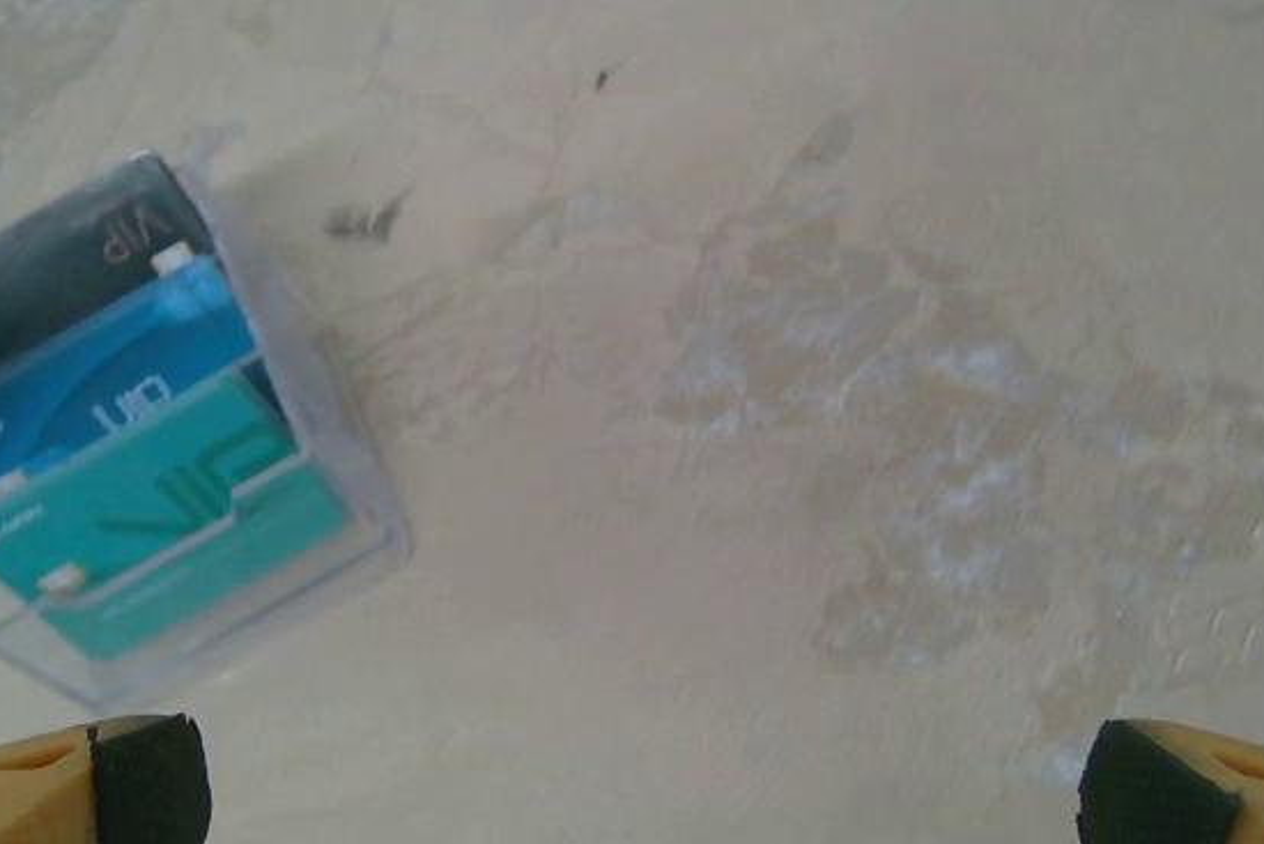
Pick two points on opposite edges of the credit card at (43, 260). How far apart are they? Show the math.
True size ≈ 3.2 cm
Opposite edges: (21, 219), (78, 321)
Size in pixels = √((78 - 21)² + (321 - 219)²) = 117 px
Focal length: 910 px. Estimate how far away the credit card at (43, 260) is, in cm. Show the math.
Depth = focal length · true size / size in pixels = 910 · 3.2 / 117 = 24.9 cm
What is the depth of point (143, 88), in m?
0.387
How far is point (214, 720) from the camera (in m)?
0.259
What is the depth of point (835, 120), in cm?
29.2
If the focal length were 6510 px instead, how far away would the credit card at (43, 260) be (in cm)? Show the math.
Depth = focal length · true size / size in pixels = 6510 · 3.2 / 117 = 178.1 cm
